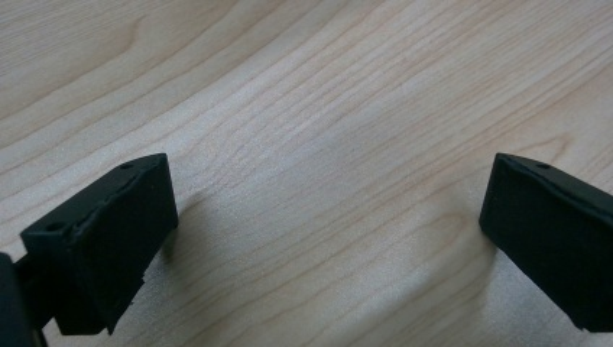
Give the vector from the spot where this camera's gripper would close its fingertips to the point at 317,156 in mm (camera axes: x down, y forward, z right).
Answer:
(-8, -4, -6)

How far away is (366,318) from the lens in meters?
0.090

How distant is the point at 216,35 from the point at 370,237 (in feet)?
0.323

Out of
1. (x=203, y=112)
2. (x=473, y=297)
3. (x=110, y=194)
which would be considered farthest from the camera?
(x=203, y=112)

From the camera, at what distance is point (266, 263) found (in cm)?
9.5

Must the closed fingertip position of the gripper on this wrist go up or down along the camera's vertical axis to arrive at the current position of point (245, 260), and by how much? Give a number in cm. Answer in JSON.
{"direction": "down", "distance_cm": 2.5}

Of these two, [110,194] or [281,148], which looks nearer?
[110,194]

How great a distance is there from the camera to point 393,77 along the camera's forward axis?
0.393 feet

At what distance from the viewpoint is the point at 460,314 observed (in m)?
0.090

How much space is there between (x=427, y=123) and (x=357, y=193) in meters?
0.037

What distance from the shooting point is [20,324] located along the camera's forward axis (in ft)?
0.145

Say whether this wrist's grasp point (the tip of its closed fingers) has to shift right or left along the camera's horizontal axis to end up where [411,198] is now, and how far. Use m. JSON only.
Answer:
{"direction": "right", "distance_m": 0.024}

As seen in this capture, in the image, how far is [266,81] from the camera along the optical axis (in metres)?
0.118

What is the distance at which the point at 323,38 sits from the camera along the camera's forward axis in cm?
12.6

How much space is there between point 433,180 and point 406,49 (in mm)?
55

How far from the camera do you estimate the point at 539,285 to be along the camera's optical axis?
72mm

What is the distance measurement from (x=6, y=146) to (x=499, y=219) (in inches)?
6.20

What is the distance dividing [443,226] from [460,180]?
0.018 m

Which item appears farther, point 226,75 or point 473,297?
point 226,75

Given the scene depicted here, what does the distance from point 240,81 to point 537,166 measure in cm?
9.7

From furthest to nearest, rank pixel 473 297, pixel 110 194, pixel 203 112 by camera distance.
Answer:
pixel 203 112 → pixel 473 297 → pixel 110 194

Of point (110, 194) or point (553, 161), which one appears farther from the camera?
point (553, 161)

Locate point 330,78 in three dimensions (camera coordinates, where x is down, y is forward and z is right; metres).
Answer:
(-0.036, 0.119, 0.009)

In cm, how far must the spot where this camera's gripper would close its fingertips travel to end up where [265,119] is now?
3.3

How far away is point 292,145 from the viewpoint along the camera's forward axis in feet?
0.358

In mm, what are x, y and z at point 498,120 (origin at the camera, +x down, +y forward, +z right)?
(-19, 113, 70)

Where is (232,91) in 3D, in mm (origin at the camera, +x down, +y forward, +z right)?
(-30, 117, -28)
